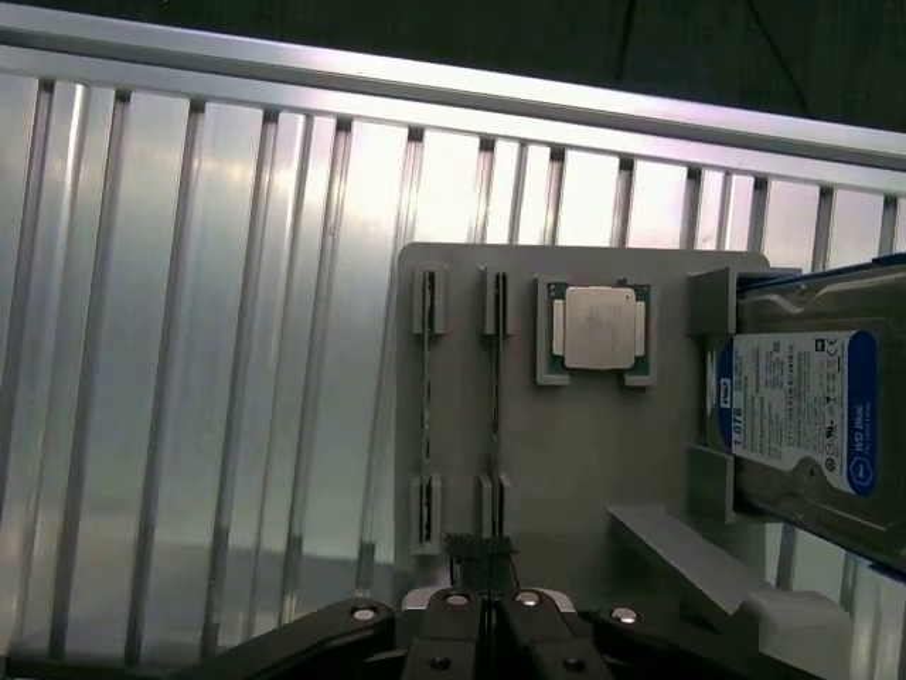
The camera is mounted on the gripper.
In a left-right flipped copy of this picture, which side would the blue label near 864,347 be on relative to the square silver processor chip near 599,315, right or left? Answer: left
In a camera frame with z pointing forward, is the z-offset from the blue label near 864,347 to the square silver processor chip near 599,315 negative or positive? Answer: positive
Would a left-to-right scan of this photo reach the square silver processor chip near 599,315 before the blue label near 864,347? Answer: yes
